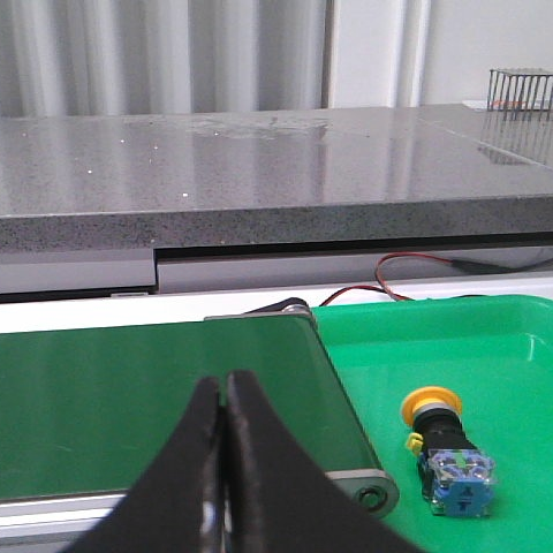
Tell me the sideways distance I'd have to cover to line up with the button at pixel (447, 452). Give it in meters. right 0.132 meters
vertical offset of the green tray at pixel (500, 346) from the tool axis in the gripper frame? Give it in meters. down 0.170 meters
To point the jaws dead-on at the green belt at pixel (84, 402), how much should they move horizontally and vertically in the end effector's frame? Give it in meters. left 0.081 meters; down 0.117 meters
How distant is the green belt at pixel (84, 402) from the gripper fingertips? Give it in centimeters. 22.7 centimeters
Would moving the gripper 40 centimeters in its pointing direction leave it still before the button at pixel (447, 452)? no
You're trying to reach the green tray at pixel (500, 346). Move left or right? right
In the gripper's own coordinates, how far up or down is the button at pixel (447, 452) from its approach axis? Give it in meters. down 0.154 meters
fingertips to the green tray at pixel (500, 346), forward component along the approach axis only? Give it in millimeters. 342 millimeters
